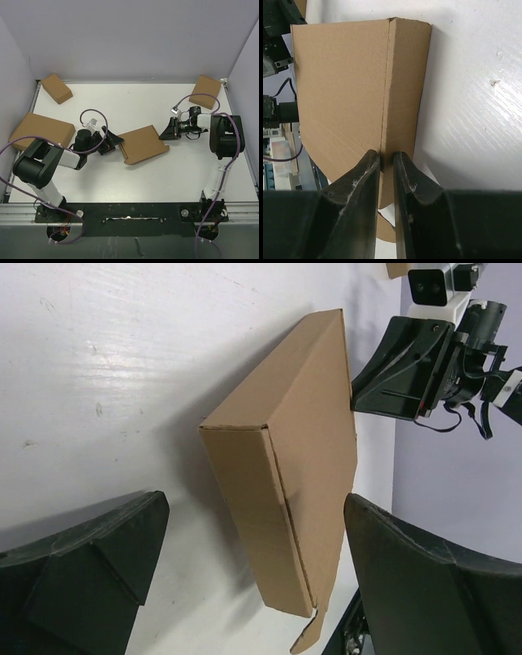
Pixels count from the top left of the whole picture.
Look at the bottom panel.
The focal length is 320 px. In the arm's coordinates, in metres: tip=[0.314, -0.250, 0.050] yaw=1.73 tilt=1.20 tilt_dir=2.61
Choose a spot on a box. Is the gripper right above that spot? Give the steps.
Box: at (278, 476)
Spot straight below the gripper: (254, 497)
Error right in the picture ≈ -0.002 m
Error up in the picture ≈ 0.011 m
Picture right, in the arm's axes = (cos(yaw), sin(yaw)) = (cos(1.73), sin(1.73)) = (-0.159, 0.987)
Picture up, in the arm's axes = (-sin(yaw), cos(yaw)) = (-0.987, -0.159)
Move = error right × picture right + error up × picture up = -0.002 × (-0.159, 0.987) + 0.011 × (-0.987, -0.159) = (-0.011, -0.004) m
New position = tip + move = (0.314, -0.250) + (-0.011, -0.004) = (0.303, -0.254) m
Distance to move = √((-0.011)² + (-0.004)²) = 0.012 m
Lined up (within 0.02 m)? 0.012 < 0.02, so yes
